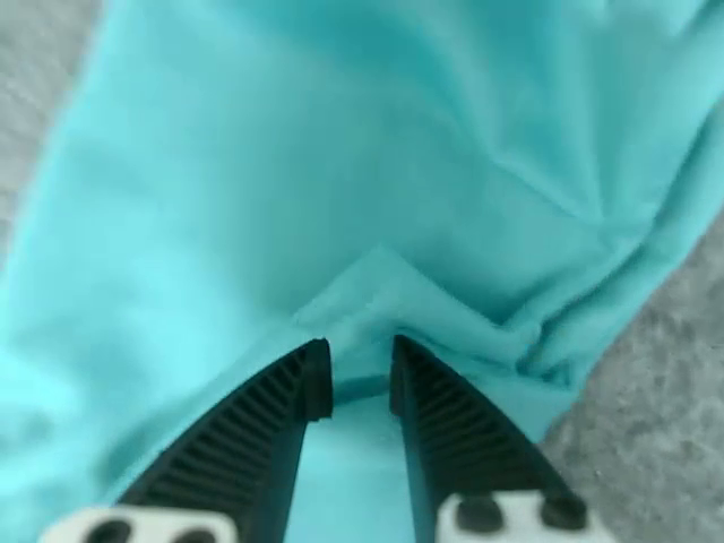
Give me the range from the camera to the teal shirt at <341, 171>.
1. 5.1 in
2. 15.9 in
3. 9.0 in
1

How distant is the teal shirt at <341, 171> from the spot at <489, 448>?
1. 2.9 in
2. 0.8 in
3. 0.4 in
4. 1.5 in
1

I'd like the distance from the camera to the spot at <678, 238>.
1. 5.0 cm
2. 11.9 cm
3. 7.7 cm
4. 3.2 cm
2

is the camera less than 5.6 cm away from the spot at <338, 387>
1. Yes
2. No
2

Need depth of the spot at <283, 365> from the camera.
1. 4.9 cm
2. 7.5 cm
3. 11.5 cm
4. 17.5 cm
3

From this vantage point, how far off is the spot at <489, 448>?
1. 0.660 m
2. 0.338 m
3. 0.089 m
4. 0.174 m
3

